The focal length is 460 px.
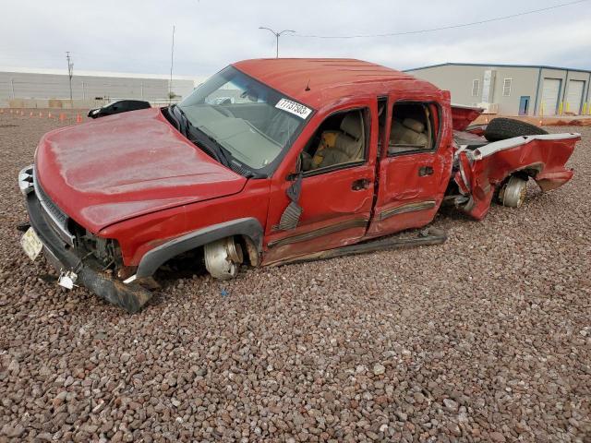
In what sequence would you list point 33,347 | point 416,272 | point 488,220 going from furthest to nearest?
1. point 488,220
2. point 416,272
3. point 33,347

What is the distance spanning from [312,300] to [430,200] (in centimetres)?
211

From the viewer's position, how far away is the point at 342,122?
14.4 feet

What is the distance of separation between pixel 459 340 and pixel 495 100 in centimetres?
3926

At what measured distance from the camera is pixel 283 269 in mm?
4129

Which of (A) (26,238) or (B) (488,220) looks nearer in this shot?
(A) (26,238)

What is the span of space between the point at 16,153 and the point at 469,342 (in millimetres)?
10517

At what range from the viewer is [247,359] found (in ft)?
9.76

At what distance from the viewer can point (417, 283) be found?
425cm

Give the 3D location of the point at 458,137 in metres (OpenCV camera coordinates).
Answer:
(2.37, -1.22, 6.71)

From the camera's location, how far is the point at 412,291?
409 centimetres

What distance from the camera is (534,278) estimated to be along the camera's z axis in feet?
14.8

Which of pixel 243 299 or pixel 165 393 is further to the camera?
pixel 243 299

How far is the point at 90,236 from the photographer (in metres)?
3.17

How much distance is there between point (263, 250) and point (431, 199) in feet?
7.24

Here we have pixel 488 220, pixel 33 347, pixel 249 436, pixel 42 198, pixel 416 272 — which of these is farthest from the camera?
pixel 488 220

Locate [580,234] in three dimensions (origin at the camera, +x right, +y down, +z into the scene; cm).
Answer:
(354, 17, 573)

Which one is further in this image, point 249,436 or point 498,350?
point 498,350

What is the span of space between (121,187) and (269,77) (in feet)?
6.60

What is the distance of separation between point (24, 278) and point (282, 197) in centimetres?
221

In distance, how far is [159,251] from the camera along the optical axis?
3.16m

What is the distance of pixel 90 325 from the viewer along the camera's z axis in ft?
10.5

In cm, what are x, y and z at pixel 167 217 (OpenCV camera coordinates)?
(-87, -3, 314)
